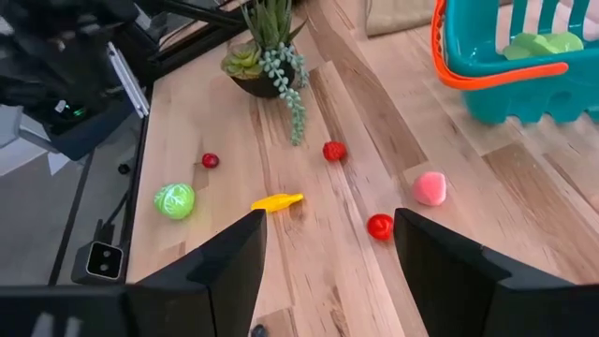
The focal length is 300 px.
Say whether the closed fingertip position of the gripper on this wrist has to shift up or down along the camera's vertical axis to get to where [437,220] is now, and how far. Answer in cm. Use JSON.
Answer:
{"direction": "down", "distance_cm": 2.9}

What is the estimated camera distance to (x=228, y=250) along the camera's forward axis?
0.072m

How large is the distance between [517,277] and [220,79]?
0.565m

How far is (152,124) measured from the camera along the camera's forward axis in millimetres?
564

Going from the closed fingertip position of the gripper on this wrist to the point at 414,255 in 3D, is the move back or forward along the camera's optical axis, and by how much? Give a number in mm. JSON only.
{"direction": "back", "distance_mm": 18}

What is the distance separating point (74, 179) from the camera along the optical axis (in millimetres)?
2238

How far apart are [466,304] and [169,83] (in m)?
0.668

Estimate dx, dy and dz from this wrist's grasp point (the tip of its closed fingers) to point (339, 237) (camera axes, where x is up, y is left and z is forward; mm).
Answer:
(-51, -24, 201)

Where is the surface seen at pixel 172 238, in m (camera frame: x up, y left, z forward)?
(-0.091, 0.175, 0.398)

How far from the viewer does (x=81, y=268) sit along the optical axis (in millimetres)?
357

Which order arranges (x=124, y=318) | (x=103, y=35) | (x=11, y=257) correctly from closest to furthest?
(x=124, y=318) → (x=103, y=35) → (x=11, y=257)

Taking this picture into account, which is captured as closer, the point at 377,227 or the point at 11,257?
the point at 377,227

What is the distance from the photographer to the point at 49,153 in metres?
2.627

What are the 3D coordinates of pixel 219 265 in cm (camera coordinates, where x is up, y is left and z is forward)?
(-2.1, 1.8, 6.5)

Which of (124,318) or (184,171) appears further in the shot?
(184,171)

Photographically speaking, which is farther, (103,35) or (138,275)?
(138,275)

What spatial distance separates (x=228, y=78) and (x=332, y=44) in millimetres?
196

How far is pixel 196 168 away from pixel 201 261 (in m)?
0.411

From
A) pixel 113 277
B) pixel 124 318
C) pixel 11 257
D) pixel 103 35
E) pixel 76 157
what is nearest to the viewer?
pixel 124 318

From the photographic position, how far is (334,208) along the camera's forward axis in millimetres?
329

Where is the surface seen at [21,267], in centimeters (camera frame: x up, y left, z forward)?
(-63.0, 182.1, 192.9)

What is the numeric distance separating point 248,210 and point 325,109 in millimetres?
167

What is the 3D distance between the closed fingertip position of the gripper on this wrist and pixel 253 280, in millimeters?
36

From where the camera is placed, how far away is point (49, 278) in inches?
69.55

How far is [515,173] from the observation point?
10.90 inches

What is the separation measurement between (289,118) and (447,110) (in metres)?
0.203

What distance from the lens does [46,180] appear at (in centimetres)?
239.9
